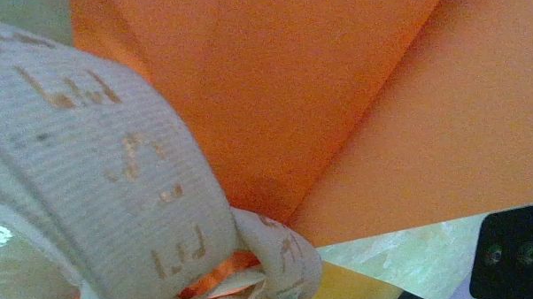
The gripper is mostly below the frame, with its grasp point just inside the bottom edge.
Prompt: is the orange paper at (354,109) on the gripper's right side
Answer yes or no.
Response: yes

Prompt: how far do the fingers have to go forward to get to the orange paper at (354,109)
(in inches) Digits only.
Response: 0.2

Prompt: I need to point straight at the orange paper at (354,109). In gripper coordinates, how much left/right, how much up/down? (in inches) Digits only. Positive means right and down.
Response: 0.6, -2.0

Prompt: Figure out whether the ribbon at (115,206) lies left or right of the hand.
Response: left

